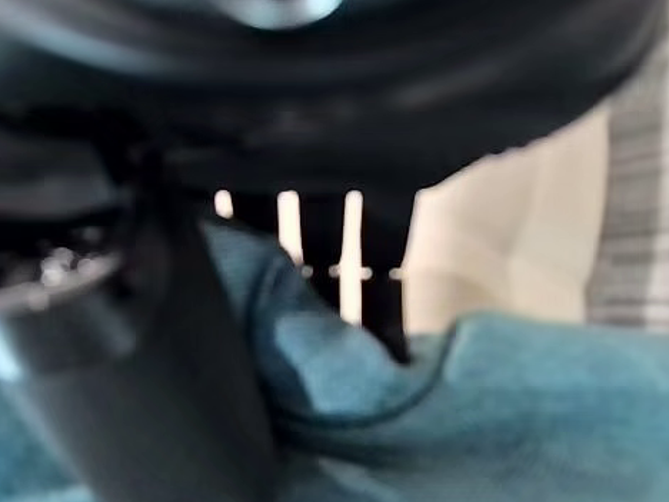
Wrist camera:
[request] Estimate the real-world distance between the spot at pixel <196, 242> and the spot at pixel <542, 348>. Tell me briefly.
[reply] Best guess: 0.089 m.
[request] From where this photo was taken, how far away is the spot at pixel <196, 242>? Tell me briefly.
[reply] It's about 0.076 m away.
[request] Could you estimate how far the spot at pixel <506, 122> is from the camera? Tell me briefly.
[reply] 0.064 m, roughly.
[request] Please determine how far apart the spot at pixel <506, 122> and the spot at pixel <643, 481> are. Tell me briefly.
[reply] Just about 0.099 m.
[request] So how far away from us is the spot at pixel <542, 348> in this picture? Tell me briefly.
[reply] It's about 0.111 m away.
